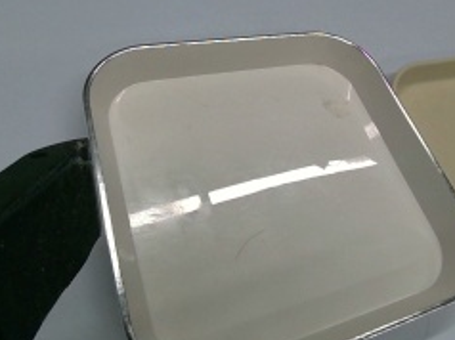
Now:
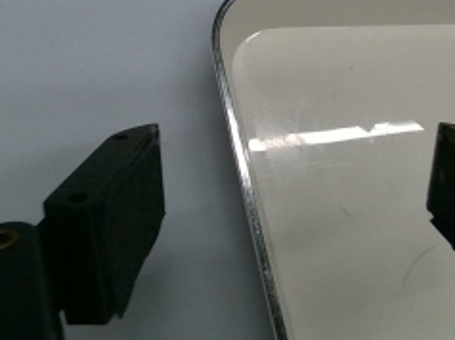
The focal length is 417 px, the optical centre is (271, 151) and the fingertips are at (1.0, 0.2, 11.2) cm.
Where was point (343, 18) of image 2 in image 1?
[198, 69]
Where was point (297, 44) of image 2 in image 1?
[161, 93]
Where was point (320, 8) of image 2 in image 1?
[176, 65]
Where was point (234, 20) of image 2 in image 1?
[102, 83]
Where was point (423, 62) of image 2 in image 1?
[266, 95]
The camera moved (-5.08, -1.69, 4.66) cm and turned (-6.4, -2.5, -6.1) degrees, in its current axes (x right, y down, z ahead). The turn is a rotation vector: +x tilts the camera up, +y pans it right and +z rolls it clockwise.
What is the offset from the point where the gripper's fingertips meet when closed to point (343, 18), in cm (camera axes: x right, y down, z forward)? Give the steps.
In image 1: (198, 69)
Lens distortion: small
Corrected for the turn = (198, 69) rotated by (6.4, 2.5, 6.1) degrees = (227, 13)
Disparity in x = 227 − 343 = -116 px
Pixels from centre = 227 − 271 = -44 px
Depth = (focal length × move right − pixels from centre × move ahead) / disparity = (417 × (-5.08) − (-44) × 4.66) / (-116) = (-2118.36 − (-205.04)) / (-116) = -1913.32 / (-116) = 16.5 cm
Right of the camera = (x − centre x) × depth / focal length = (343 − 271) × 16.5 / 417 = 2.8 cm
Down from the camera = (y − centre y) × depth / focal length = (18 − 151) × 16.5 / 417 = -5.3 cm
Offset = (right, down, depth) − fingertips = (2.8, -5.3, 16.5) − (1.0, 0.2, 11.2) = (1.8, -5.5, 5.3) cm
Between the fingers? no
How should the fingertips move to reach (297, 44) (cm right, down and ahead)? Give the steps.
In image 1: (161, 93)
Lens distortion: small
Corrected for the turn = (161, 93) rotated by (6.4, 2.5, 6.1) degrees = (187, 35)
Disparity in x = 187 − 297 = -110 px
Pixels from centre = 187 − 271 = -84 px
Depth = (focal length × move right − pixels from centre × move ahead) / disparity = (417 × (-5.08) − (-84) × 4.66) / (-110) = (-2118.36 − (-391.44)) / (-110) = -1726.92 / (-110) = 15.7 cm
Right of the camera = (x − centre x) × depth / focal length = (297 − 271) × 15.7 / 417 = 1.0 cm
Down from the camera = (y − centre y) × depth / focal length = (44 − 151) × 15.7 / 417 = -4.0 cm
Offset = (right, down, depth) − fingertips = (1.0, -4.0, 15.7) − (1.0, 0.2, 11.2) = (0.0, -4.2, 4.5) cm
Between the fingers? no
